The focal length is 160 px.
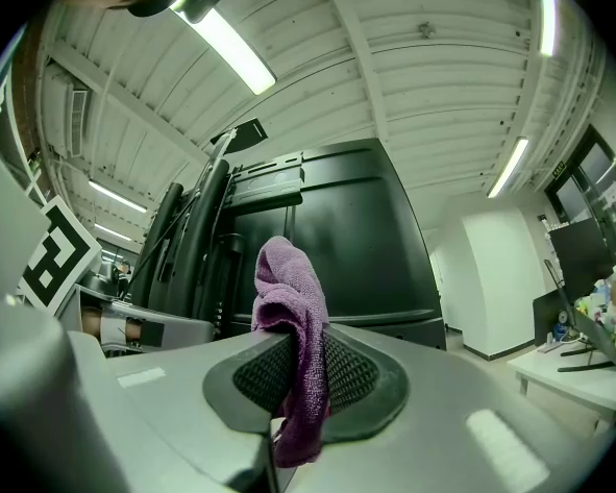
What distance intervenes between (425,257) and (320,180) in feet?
1.01

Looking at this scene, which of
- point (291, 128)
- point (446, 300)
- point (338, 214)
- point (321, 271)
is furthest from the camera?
point (446, 300)

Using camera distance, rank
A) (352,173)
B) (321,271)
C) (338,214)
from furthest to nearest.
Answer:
(352,173)
(338,214)
(321,271)

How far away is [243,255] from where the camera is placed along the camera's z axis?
0.37 metres

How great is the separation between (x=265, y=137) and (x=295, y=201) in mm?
504

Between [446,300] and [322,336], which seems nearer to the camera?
[322,336]

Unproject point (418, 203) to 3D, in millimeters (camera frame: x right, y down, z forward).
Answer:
(1855, -709, 2276)

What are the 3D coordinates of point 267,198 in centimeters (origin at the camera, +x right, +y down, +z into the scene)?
(-8.2, -9.6, 30.4)

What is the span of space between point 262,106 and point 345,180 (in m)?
1.53

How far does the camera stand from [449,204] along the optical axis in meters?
2.05

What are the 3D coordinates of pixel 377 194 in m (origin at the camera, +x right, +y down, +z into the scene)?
(0.162, -0.120, 0.337)

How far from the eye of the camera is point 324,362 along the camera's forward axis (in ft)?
0.32

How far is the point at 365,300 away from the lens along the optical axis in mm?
254

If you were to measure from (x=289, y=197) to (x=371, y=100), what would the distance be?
141.9 centimetres

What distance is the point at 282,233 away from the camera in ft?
1.19

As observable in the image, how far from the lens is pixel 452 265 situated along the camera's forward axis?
2187 millimetres

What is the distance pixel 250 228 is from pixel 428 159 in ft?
7.65

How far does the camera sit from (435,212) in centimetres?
244.2

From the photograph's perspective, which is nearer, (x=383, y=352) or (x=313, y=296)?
(x=383, y=352)

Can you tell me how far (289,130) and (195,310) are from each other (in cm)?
180.9

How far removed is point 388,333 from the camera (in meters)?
0.22

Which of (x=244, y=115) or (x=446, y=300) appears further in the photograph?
(x=446, y=300)

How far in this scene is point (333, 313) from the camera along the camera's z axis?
0.26 metres
